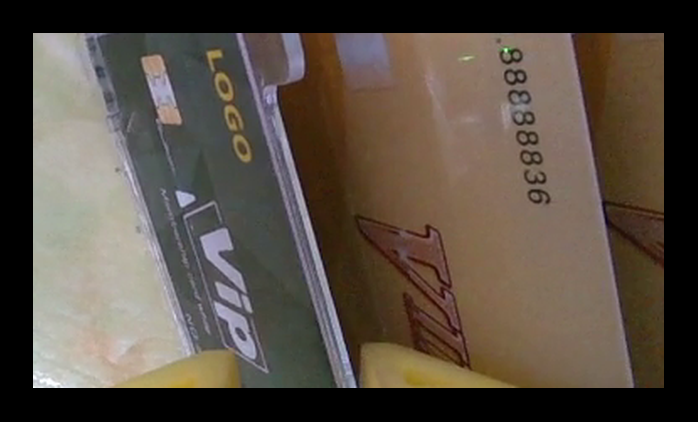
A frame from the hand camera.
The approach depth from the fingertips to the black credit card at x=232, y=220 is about 1.2 cm.
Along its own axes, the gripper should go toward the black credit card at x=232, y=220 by 1.0 cm to the left and 1.9 cm up.
